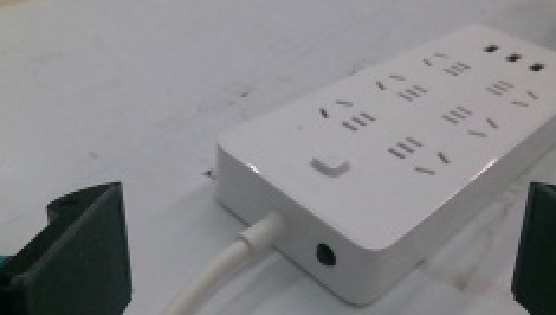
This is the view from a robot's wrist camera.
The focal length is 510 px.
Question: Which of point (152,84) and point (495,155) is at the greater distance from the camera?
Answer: Probably point (152,84).

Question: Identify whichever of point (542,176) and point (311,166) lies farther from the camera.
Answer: Point (542,176) is more distant.

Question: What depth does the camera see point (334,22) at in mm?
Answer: It's 421 mm away.

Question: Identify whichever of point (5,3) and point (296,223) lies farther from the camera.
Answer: Looks like point (5,3).

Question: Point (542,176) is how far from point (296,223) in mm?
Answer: approx 147 mm

